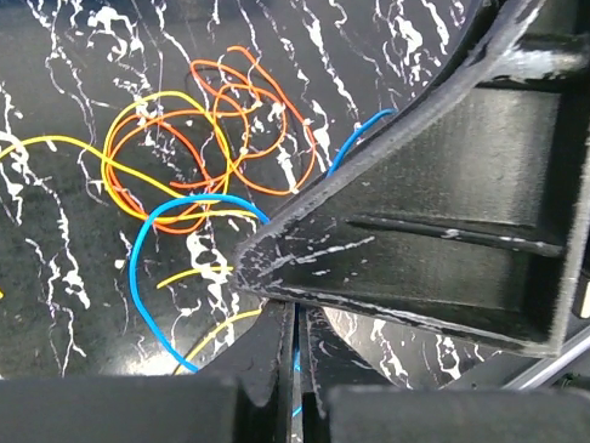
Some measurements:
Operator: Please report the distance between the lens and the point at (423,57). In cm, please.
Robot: Approximately 52.8 centimetres.
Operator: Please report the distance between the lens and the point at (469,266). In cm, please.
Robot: Approximately 11.2 centimetres.
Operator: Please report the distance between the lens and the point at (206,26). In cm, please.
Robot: Approximately 41.5 centimetres.
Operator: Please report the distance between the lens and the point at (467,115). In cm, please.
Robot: Approximately 10.5 centimetres.
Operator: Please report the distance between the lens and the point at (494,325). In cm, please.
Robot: Approximately 10.8 centimetres.
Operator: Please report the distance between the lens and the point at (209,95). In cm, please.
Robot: Approximately 39.8 centimetres.
